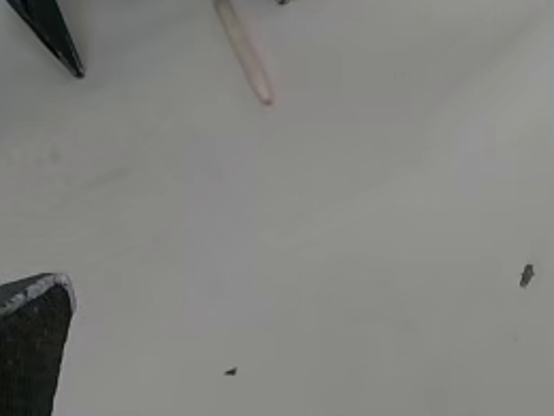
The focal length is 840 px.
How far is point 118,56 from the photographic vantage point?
0.932 feet

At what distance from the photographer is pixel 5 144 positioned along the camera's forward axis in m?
0.265

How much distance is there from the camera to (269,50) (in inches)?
10.96

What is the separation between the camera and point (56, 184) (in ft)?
0.830

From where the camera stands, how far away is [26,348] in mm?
85

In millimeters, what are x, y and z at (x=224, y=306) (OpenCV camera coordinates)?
(-14, 26, 219)

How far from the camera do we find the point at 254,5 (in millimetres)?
293

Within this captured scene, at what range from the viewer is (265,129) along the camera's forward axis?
0.257 meters

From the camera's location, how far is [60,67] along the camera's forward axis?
284mm

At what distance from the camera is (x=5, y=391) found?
7.9cm

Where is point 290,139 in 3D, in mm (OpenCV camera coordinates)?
(4, -20, 253)
